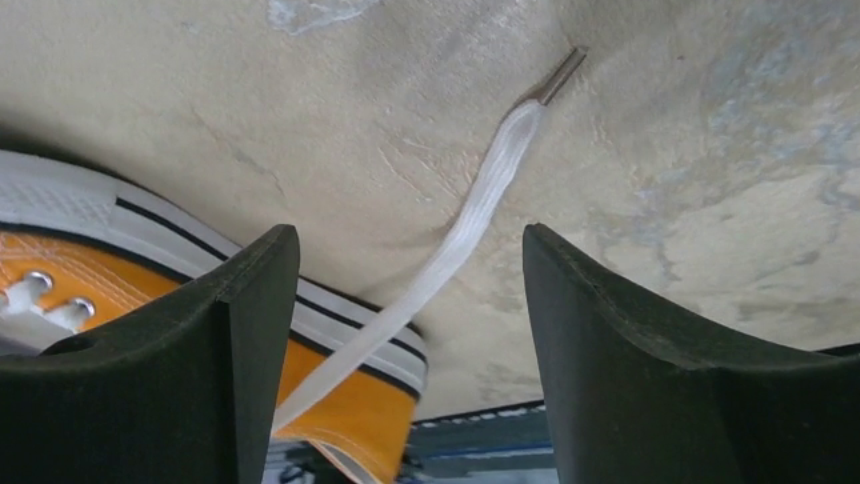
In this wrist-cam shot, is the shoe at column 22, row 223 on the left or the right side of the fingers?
left
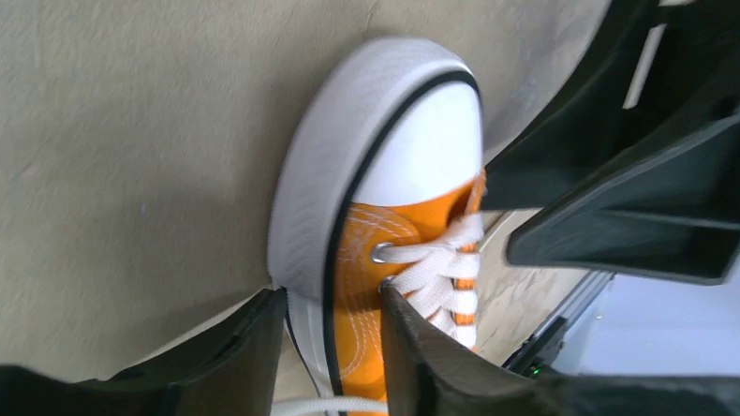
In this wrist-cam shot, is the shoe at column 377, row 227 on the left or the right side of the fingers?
right
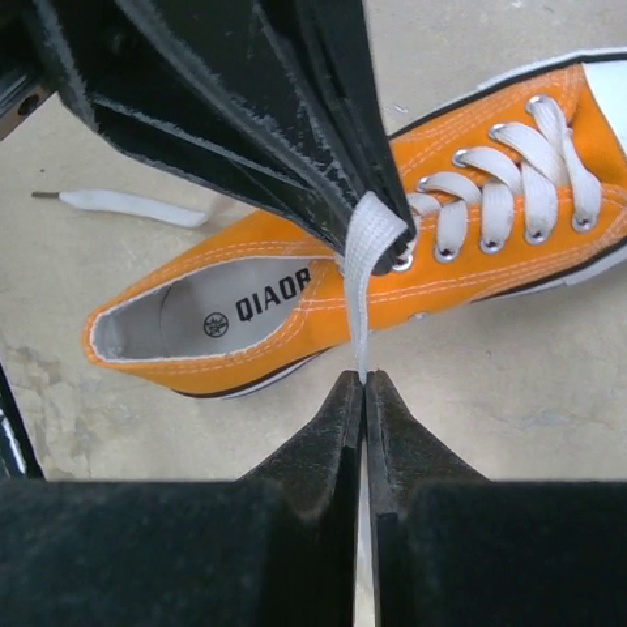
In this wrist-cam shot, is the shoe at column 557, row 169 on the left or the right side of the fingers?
right
